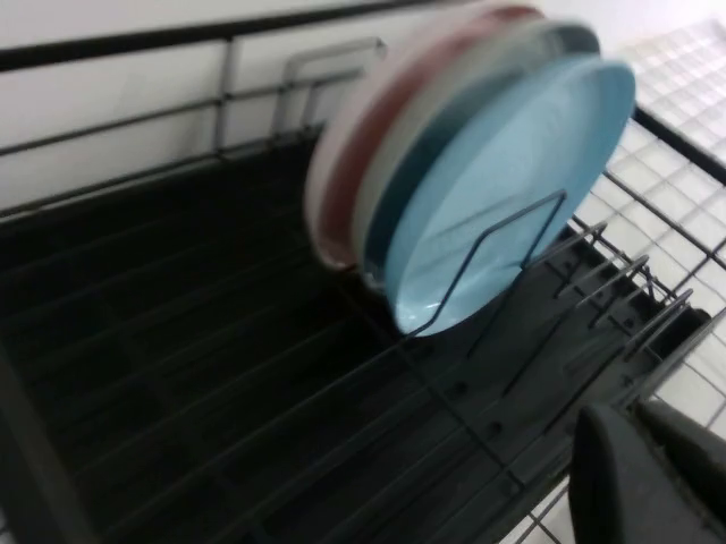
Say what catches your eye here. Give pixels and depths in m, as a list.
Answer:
- blue plate (499, 193): 0.406 m

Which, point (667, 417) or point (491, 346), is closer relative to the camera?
point (667, 417)

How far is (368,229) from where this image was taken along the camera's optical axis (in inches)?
14.43

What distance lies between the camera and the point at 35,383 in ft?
1.22

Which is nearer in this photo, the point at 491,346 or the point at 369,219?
the point at 369,219

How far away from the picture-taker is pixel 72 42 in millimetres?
363

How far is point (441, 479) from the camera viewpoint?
0.41m

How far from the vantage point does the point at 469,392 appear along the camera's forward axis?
0.46m

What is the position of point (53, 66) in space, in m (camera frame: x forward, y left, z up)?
(0.368, 0.165, 0.113)

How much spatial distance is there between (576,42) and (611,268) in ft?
0.87

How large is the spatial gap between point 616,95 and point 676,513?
345 mm

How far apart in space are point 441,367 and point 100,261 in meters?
0.23

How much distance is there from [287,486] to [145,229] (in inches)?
8.05

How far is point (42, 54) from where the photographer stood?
35.7cm

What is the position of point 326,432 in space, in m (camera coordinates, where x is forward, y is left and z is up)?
(0.405, 0.023, -0.090)

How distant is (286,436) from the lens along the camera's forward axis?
0.40 metres

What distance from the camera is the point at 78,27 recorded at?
0.36 m

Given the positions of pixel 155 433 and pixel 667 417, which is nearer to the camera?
pixel 667 417
